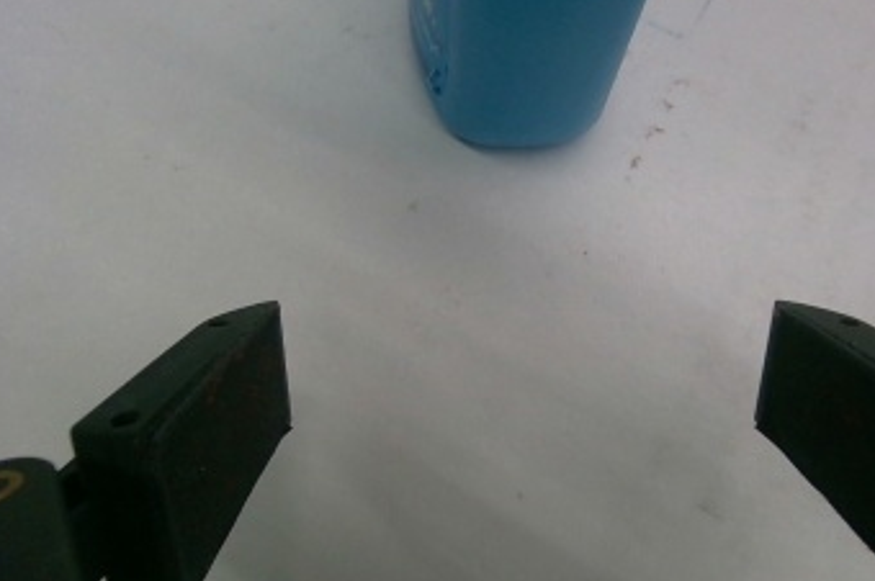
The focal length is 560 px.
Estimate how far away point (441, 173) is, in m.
0.139
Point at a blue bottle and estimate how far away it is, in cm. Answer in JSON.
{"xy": [521, 44], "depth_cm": 10.8}
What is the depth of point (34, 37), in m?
0.148
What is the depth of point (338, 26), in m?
0.153
